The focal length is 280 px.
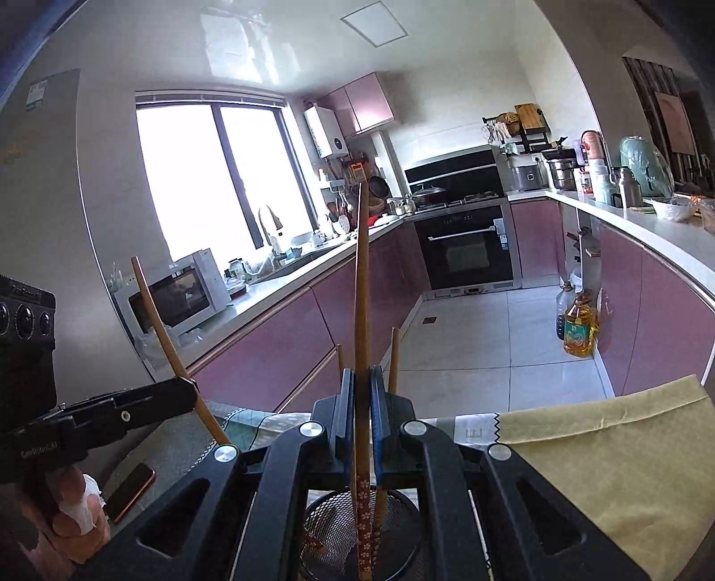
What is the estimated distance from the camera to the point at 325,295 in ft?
4.085

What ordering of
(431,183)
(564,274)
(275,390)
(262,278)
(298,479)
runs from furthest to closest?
(431,183)
(564,274)
(262,278)
(275,390)
(298,479)

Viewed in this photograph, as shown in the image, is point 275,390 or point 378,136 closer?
point 275,390

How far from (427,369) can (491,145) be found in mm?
2047

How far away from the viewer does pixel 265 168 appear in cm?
185.8

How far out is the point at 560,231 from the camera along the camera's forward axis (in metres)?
1.544

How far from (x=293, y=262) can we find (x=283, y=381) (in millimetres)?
883

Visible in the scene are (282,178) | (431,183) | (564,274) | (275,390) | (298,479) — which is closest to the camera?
(298,479)

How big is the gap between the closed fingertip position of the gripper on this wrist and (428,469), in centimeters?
7.0

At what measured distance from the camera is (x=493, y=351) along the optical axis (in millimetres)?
1487

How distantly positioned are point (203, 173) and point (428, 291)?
2.033 metres

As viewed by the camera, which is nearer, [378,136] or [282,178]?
[282,178]

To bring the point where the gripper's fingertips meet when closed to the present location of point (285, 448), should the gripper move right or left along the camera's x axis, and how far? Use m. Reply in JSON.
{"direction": "left", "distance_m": 0.022}

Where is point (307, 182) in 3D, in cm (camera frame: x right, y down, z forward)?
(-44.9, -111.2, 219.2)

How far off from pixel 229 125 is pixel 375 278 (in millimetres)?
1579

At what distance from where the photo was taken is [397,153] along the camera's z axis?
2422 millimetres

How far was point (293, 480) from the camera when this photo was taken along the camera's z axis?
0.189ft

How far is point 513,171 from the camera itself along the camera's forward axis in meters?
1.826

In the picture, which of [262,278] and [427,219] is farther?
[427,219]

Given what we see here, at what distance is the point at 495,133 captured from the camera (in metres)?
1.897

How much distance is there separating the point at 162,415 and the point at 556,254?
240.5 centimetres

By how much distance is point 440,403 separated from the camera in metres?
1.286

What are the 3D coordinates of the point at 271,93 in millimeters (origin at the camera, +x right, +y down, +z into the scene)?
(-739, -1815, 1686)

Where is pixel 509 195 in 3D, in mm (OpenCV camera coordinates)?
(1144, -870, 1736)

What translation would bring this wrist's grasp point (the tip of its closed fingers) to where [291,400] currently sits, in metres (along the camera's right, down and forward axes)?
(-0.258, 0.309, 0.848)

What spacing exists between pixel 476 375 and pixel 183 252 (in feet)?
5.679

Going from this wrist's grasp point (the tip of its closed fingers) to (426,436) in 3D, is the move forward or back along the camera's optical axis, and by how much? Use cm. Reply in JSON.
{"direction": "back", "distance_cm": 5.5}
